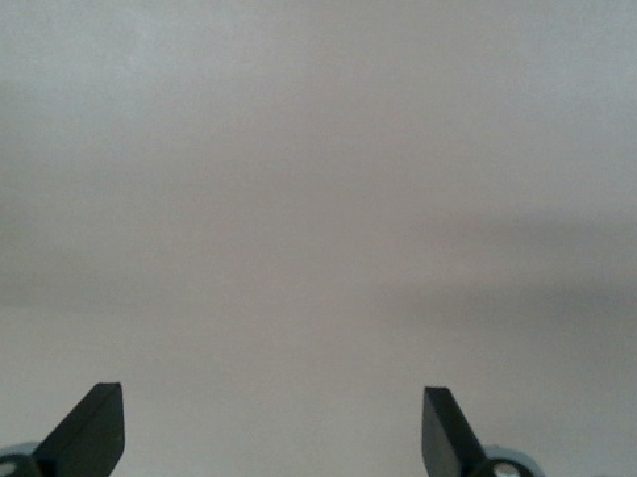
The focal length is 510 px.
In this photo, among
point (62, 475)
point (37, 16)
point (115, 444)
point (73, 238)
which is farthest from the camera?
point (73, 238)

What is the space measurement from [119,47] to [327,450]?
1.646 ft

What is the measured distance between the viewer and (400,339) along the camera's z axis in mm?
568

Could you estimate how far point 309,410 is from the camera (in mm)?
596

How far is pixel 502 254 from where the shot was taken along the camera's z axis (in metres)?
0.538

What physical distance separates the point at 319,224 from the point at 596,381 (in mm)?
353

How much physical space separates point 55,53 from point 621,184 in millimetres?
595

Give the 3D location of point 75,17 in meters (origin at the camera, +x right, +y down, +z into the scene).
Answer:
(-0.247, -0.225, 0.500)

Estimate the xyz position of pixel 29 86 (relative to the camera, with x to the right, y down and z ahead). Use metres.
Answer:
(-0.303, -0.160, 0.520)

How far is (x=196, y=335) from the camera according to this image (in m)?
0.580

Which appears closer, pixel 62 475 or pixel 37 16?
pixel 62 475

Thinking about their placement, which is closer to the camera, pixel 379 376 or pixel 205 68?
pixel 205 68

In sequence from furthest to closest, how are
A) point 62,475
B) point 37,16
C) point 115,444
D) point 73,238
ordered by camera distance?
point 73,238 > point 37,16 > point 115,444 > point 62,475

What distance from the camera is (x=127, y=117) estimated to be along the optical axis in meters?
0.523

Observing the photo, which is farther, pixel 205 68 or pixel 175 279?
pixel 175 279

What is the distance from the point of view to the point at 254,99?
1.679 ft

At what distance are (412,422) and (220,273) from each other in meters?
0.277

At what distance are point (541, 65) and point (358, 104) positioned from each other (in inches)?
7.16

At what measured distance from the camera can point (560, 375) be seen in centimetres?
56.8

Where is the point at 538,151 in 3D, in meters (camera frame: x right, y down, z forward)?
(0.222, -0.088, 0.510)

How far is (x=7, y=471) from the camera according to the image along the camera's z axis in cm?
10.5

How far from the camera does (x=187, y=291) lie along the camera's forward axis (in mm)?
567

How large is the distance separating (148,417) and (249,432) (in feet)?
0.400
